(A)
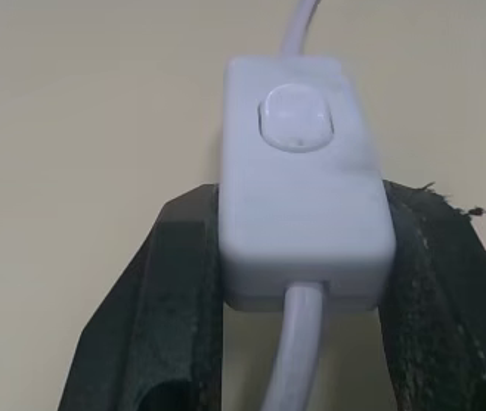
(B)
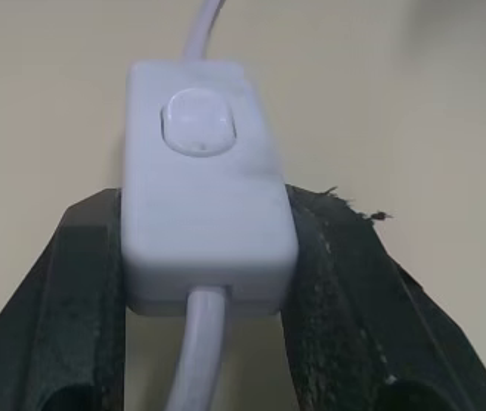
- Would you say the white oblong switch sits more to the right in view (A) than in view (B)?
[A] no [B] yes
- [B] yes
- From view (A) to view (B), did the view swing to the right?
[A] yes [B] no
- [A] yes
